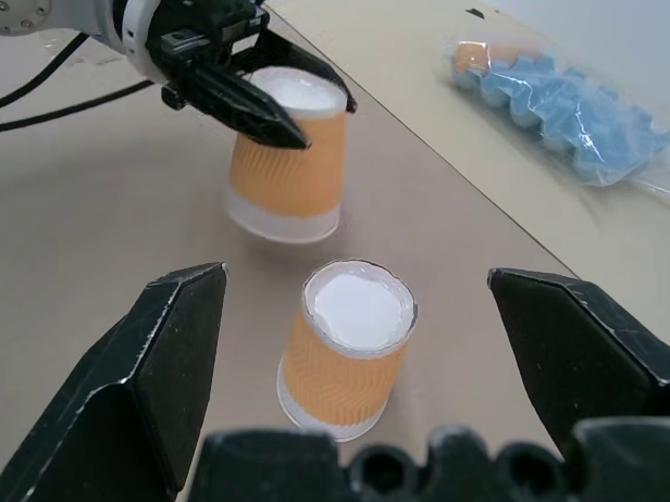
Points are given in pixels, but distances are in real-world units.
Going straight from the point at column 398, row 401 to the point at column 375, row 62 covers seventeen inches.
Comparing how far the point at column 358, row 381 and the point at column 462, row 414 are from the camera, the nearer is the point at column 358, row 381.
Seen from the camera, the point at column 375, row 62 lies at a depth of twenty-one inches.
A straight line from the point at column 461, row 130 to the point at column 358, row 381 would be fourteen inches long.
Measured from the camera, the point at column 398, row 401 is ten inches away.
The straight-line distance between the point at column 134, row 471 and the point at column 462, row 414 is nine inches.
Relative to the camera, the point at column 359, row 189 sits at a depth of fifteen inches.
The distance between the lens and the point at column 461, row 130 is eighteen inches.
